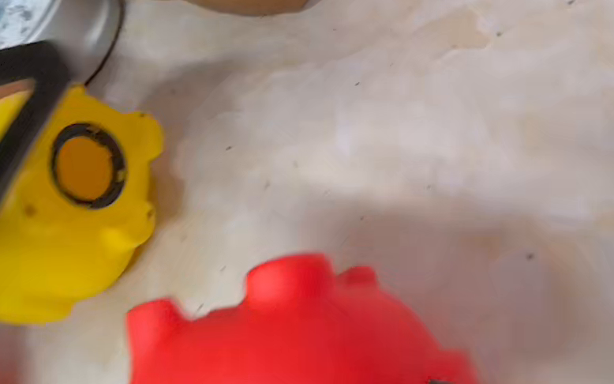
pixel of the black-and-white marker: No black-and-white marker visible
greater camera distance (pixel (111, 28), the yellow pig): Pixel (111, 28)
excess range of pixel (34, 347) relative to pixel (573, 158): 0.123 meters
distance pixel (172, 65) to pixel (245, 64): 0.068 meters
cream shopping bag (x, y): Cream shopping bag not found
